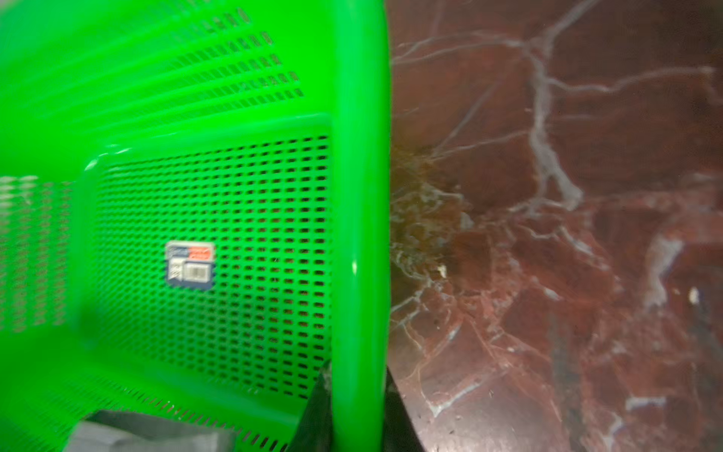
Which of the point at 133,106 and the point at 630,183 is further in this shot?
the point at 133,106

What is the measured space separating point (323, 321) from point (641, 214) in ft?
0.539

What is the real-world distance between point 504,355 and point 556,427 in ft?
0.120

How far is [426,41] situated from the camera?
0.504 feet

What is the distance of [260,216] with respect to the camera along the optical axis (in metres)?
0.169

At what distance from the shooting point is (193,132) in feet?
0.609

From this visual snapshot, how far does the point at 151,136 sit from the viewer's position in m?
0.197

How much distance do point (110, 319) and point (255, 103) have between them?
211mm

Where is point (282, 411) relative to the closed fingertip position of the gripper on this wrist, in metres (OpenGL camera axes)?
(-0.041, -0.054, -0.059)

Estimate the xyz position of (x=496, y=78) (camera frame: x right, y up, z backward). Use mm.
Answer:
(79, 77, -139)

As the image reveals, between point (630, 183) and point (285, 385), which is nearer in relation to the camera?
point (630, 183)

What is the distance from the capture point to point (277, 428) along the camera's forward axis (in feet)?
0.468

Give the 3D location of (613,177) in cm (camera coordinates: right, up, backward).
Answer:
(12.4, 2.2, -12.0)

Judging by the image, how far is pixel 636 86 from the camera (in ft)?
0.387

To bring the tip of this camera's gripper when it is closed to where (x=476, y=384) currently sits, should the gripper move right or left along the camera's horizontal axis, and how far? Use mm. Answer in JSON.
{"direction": "right", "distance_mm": 69}

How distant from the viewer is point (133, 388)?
0.175m

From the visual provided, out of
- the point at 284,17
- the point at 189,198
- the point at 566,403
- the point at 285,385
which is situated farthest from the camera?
the point at 189,198

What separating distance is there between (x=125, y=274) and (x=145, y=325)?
44 millimetres

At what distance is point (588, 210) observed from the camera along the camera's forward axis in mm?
123

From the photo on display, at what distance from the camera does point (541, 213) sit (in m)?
0.130

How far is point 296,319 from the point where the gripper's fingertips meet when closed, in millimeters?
71

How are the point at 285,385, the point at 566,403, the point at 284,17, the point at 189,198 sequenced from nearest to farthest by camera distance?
the point at 284,17 < the point at 566,403 < the point at 285,385 < the point at 189,198

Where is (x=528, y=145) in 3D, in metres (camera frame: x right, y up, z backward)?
(0.092, 0.040, -0.133)

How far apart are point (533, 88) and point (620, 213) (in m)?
0.071

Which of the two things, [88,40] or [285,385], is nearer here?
[88,40]

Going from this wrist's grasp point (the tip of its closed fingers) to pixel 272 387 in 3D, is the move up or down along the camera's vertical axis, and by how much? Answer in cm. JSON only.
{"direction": "down", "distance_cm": 4.4}

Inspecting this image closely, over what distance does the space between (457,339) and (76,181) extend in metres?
0.334
